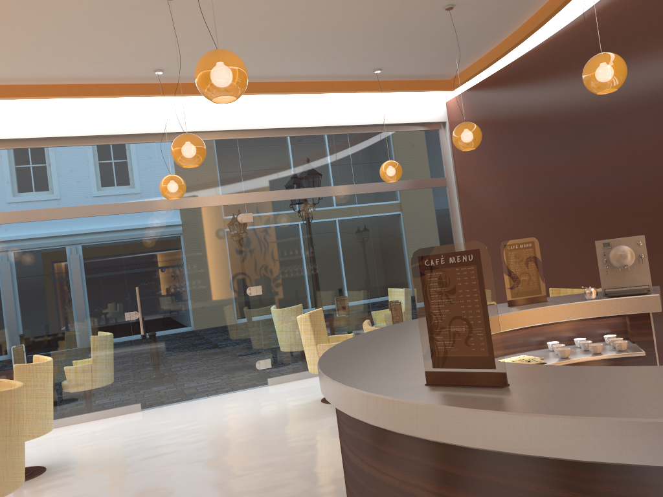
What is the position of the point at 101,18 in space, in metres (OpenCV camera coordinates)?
(-2.09, -2.09, 5.22)

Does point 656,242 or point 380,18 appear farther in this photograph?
point 380,18

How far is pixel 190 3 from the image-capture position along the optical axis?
16.9 ft

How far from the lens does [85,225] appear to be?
7138 mm

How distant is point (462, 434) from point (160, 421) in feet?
18.8

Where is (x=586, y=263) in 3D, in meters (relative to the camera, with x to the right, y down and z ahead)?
(2.87, 0.17, 6.48)

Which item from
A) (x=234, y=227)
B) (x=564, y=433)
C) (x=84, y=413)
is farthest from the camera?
(x=234, y=227)

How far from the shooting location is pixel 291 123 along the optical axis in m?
8.05

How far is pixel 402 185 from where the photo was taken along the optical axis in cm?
866

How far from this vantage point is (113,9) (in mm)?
5084

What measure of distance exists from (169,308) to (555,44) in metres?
5.65

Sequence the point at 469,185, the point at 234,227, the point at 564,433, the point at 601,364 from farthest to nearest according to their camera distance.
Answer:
the point at 469,185 > the point at 234,227 > the point at 601,364 > the point at 564,433

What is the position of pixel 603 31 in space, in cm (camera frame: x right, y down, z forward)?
(273, -218, 576)

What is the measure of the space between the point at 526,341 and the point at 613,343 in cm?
48

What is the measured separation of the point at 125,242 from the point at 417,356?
584 cm

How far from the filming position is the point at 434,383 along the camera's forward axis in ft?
5.70

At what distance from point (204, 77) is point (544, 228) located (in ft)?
17.3

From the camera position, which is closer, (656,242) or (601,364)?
(601,364)

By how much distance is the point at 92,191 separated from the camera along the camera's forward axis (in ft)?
23.6

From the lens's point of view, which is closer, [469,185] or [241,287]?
[241,287]

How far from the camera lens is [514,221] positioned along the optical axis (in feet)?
25.2

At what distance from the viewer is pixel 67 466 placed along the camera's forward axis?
521cm

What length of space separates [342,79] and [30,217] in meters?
4.33
